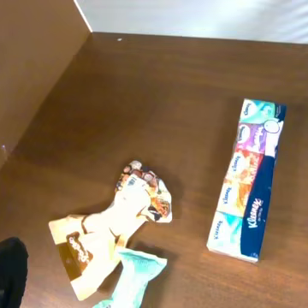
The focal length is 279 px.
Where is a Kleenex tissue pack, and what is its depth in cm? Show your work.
Location: (251, 179)
Opposite edges: (226, 174), (271, 184)
Size in the image = sqrt((271 - 226)**2 + (184 - 174)**2) = 46 px
Physical size ~ 6.9 cm
Distance from the camera = focal length * physical size / size in the image = 279 * 6.9 / 46 = 41.9 cm
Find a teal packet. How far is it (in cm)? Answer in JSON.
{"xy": [136, 278], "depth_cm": 42.2}
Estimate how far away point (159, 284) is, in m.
0.435
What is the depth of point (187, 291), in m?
0.422
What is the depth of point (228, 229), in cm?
39.9
